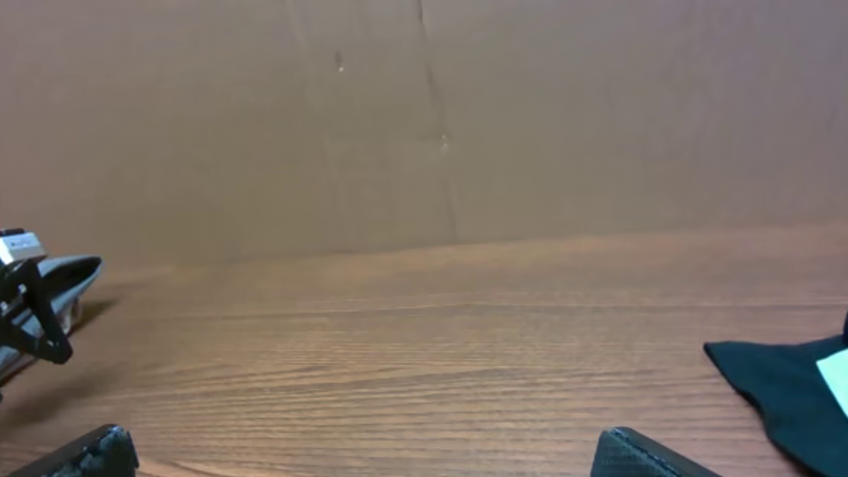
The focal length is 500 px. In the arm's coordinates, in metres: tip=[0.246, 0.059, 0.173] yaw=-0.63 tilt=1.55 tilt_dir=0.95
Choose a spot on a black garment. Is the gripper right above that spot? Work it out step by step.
Black garment: at (794, 397)
Going straight down, the gripper lands: below the picture
Offset right in the picture: about 0.236 m
Offset up in the picture: about 0.172 m
Picture right, in the arm's axes = (cos(yaw), sin(yaw)) = (cos(-0.63), sin(-0.63)) = (0.808, -0.589)
Picture up, in the arm's axes = (-sin(yaw), cos(yaw)) = (0.589, 0.808)
Move = offset right * picture right + offset up * picture up = 0.236 * (0.808, -0.589) + 0.172 * (0.589, 0.808) = (0.292, 0.000) m
New position = tip + move = (0.246, 0.059) + (0.292, 0.000) = (0.538, 0.059) m
Distance to move = sqrt(0.292^2 + 0.000^2) = 0.292 m
Lined up (within 0.02 m)? 0.292 >= 0.02, so no
